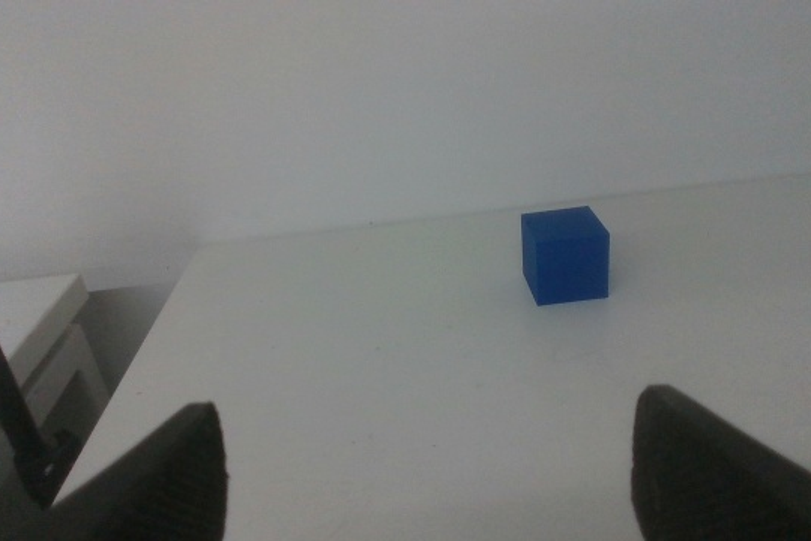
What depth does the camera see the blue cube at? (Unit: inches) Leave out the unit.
18.2
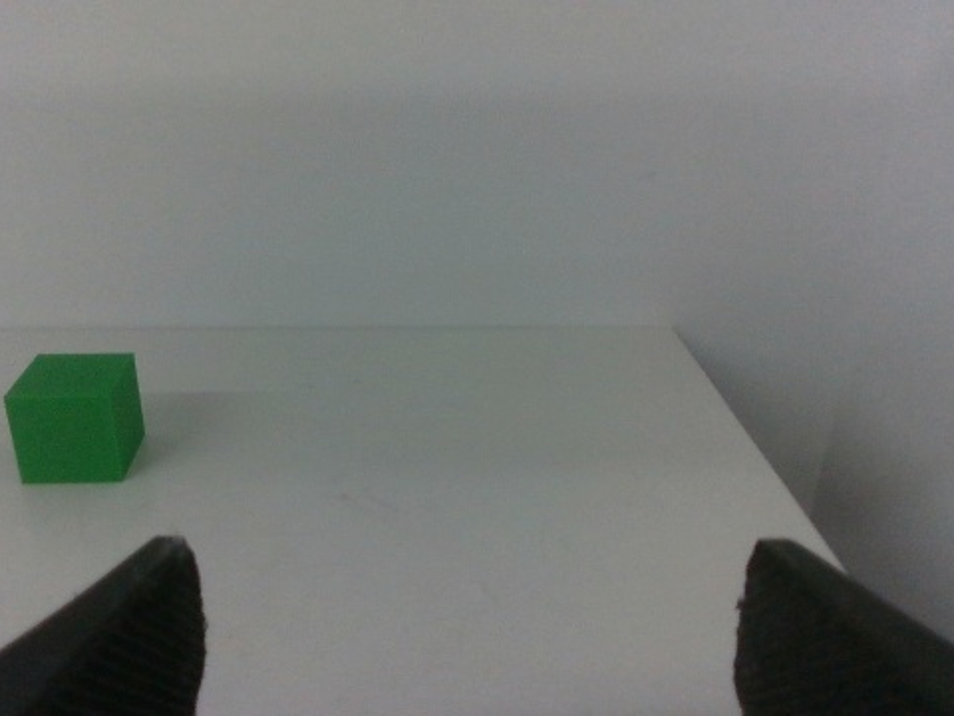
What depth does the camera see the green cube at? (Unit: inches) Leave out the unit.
17.6
